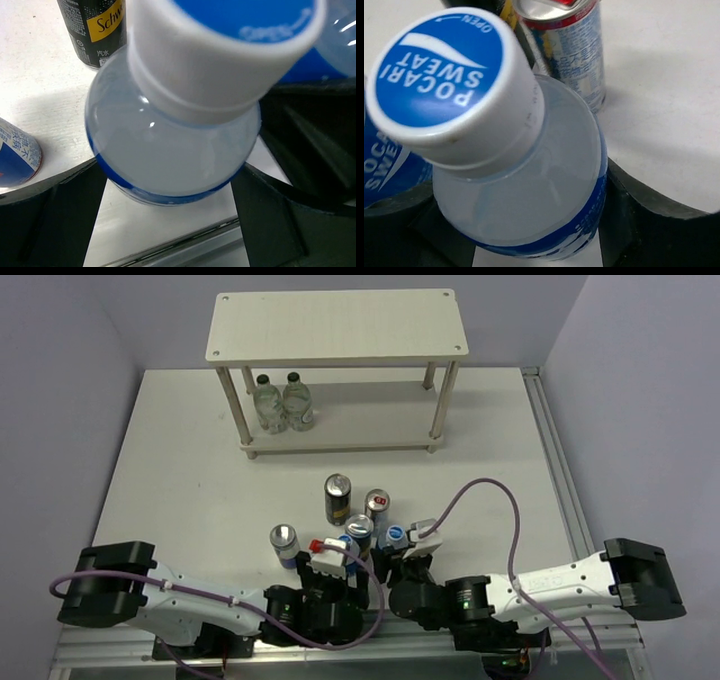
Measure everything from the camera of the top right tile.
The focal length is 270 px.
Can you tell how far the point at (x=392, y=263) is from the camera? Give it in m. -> I'd estimate 0.066 m.
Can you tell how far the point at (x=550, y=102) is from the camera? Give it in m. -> I'd estimate 0.087 m.
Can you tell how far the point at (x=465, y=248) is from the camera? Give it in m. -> I'd estimate 0.112 m.
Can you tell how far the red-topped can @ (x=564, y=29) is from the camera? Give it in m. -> I'd estimate 0.153 m.
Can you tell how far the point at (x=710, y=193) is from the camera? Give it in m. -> I'd estimate 0.213 m.
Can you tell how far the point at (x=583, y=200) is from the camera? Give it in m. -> I'd estimate 0.081 m.
